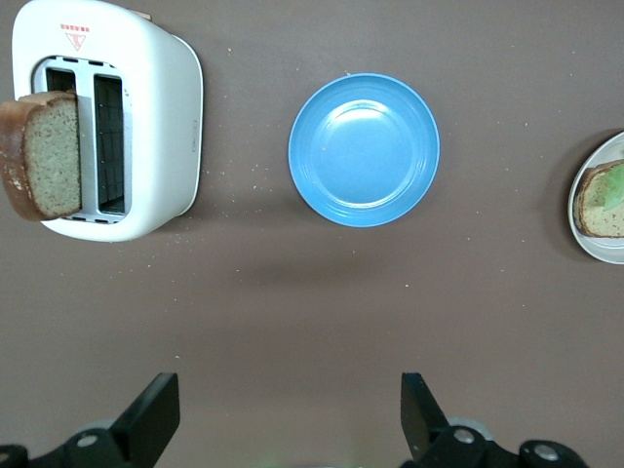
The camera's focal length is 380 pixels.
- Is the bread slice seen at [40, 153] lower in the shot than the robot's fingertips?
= no
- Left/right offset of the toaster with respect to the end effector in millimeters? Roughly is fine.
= left 154
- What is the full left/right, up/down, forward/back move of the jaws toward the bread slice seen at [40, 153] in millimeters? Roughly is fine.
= left 213, then up 119, then forward 150
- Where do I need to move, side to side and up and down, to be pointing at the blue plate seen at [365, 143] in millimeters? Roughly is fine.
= right 77, then up 159
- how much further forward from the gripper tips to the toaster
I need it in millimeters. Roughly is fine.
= 190
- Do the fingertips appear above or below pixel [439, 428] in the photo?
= above
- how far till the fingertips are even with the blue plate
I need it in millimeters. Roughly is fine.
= 359
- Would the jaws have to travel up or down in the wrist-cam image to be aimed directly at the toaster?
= up
